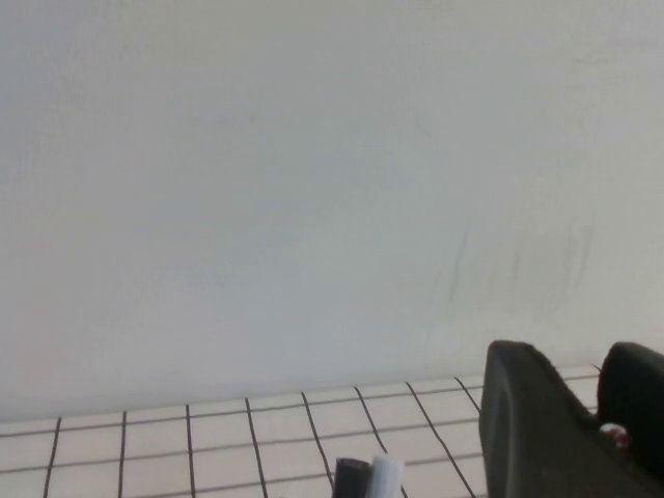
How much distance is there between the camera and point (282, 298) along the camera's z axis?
50.3cm

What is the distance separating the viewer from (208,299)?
19.18 inches

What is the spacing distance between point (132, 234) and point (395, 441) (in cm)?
25.7

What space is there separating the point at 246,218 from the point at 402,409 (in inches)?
8.40

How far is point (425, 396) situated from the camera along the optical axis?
55.2 cm

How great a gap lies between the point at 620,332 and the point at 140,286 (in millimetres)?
446

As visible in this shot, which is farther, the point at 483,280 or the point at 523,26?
the point at 483,280

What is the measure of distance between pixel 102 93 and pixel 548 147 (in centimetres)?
33.6

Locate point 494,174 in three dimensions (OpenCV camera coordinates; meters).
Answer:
(0.134, -0.066, 0.502)

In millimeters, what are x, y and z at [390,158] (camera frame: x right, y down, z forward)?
(49, -75, 474)

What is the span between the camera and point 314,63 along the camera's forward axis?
1.418 feet

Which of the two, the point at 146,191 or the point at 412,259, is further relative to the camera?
the point at 412,259

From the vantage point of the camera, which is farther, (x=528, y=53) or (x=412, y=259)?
(x=412, y=259)

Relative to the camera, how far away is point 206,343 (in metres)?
0.504

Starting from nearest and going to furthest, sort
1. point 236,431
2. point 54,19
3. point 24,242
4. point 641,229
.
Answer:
point 54,19, point 24,242, point 236,431, point 641,229

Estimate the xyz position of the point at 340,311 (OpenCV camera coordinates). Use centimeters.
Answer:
(1.3, 4.5, 52.2)

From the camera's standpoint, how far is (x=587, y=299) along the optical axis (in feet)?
1.905

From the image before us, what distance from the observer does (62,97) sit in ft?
1.323

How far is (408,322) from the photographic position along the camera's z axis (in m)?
0.544

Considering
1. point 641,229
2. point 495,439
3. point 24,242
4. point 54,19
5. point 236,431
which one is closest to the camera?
point 495,439

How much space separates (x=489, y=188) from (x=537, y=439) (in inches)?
17.69

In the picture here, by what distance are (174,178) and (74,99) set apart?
80mm

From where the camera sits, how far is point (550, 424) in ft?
0.265
